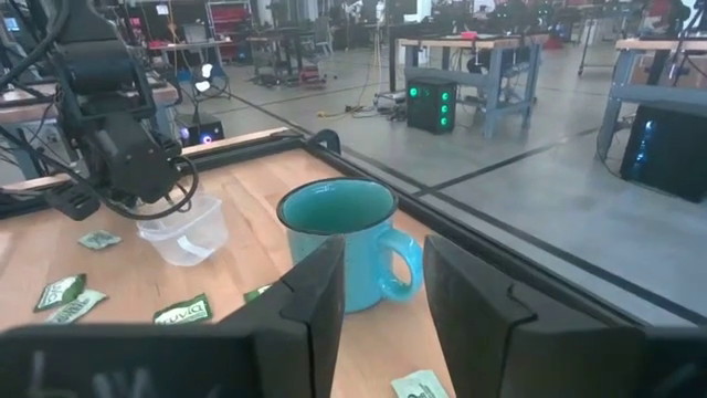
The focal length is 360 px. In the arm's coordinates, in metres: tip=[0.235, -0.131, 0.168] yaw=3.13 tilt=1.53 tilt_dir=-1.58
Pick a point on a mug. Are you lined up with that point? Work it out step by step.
Mug: pixel (345, 206)
Going straight down, the gripper lands: below the picture
Gap right in the picture ≈ -0.025 m
Gap up in the picture ≈ 0.259 m
Picture right, in the arm's axes = (cos(yaw), sin(yaw)) = (cos(3.13), sin(3.13)) = (-1.000, 0.012)
Picture up, in the arm's axes = (-sin(yaw), cos(yaw)) = (-0.012, -1.000)
Move = gap right × picture right + gap up × picture up = -0.025 × (-1.000, 0.012) + 0.259 × (-0.012, -1.000) = (0.022, -0.259) m
Target = tip + move = (0.235, -0.131) + (0.022, -0.259) = (0.257, -0.390) m
Distance to move = √(0.022² + (-0.259)²) = 0.260 m
Lined up (within 0.02 m)? 0.260 ≥ 0.02, so no
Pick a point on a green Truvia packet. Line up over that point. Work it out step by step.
Green Truvia packet: pixel (62, 291)
Going straight down, the gripper lands: below the picture
Gap right in the picture ≈ -0.341 m
Gap up in the picture ≈ 0.225 m
Picture right, in the arm's axes = (cos(yaw), sin(yaw)) = (cos(3.13), sin(3.13)) = (-1.000, 0.012)
Picture up, in the arm's axes = (-sin(yaw), cos(yaw)) = (-0.012, -1.000)
Move = gap right × picture right + gap up × picture up = -0.341 × (-1.000, 0.012) + 0.225 × (-0.012, -1.000) = (0.338, -0.229) m
Target = tip + move = (0.235, -0.131) + (0.338, -0.229) = (0.573, -0.360) m
Distance to move = √(0.338² + (-0.229)²) = 0.408 m
Lined up before the move (within 0.02 m)? 0.408 ≥ 0.02, so no
